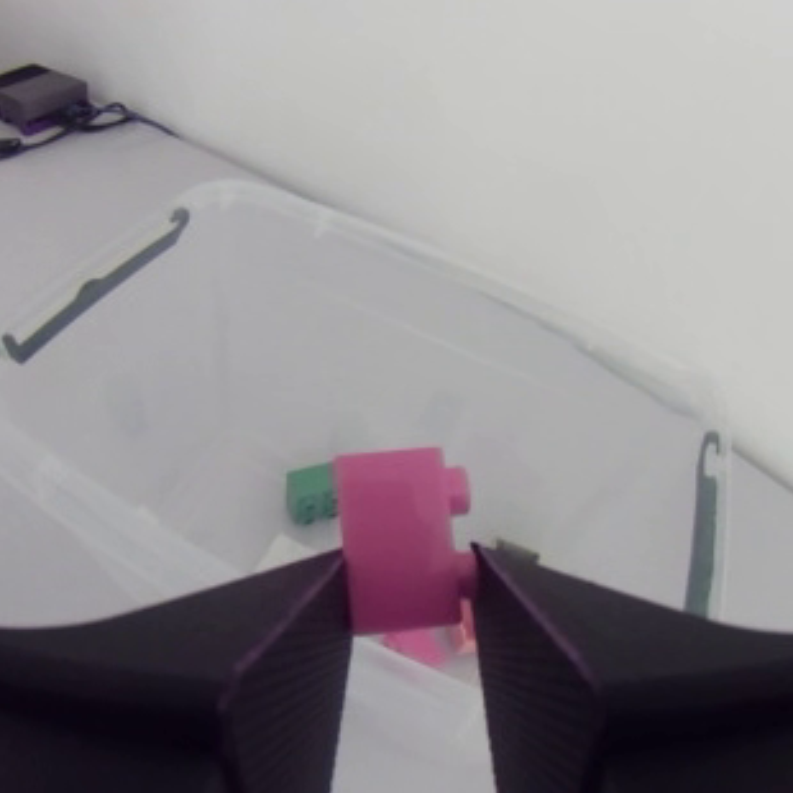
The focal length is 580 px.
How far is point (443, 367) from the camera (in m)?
0.294
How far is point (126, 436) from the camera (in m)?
0.289
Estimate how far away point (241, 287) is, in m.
0.304
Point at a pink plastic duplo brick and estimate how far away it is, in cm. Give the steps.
Position in the image: (402, 520)
Endpoints: (397, 451), (416, 634)
Size in pixels = sqrt((416 - 397)**2 + (634 - 451)**2) = 184 px
Physical size ~ 3.1 cm
Depth = focal length * physical size / size in pixels = 580 * 3.1 / 184 = 9.8 cm
